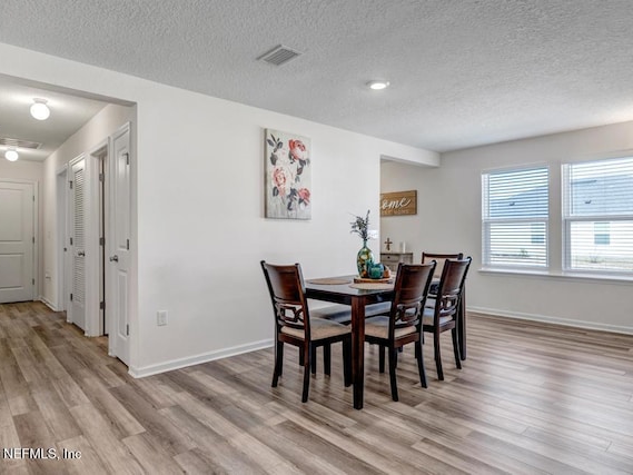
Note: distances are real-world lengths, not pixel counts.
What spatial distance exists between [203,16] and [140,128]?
4.12 ft

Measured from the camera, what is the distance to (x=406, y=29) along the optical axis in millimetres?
2459

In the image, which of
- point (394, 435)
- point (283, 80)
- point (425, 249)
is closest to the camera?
point (394, 435)

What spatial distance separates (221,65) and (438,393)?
281cm

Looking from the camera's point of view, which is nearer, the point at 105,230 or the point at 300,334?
the point at 300,334

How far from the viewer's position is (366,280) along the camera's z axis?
328cm

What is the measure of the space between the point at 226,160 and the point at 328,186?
1335mm

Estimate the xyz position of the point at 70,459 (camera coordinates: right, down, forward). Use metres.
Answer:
(-1.22, 1.10, 2.01)

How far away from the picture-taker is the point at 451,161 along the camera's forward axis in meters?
6.08

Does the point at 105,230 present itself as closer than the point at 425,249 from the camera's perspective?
Yes

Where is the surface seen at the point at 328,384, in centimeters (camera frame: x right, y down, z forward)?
(9, 108, 300)

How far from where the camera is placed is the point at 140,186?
3.21m

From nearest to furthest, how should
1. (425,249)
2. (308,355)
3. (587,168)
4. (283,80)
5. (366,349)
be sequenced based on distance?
(308,355)
(283,80)
(366,349)
(587,168)
(425,249)

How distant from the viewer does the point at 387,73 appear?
3148 mm

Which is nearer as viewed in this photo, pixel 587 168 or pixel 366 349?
pixel 366 349

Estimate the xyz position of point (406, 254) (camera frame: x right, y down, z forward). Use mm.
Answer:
(1386, 258, 6287)

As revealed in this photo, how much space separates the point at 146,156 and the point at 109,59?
0.73 meters

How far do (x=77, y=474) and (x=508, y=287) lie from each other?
5199 millimetres

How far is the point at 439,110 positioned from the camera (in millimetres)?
4082

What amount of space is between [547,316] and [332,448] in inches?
164

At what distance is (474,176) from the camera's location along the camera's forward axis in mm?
5831

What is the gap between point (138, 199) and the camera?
10.5 ft

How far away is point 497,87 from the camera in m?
3.42
